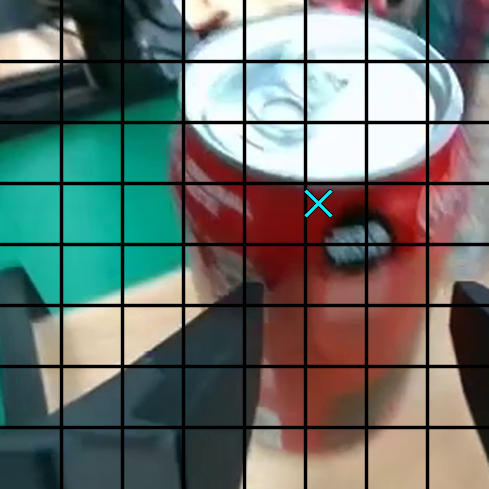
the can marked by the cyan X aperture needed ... 54 mm
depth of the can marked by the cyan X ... 98 mm
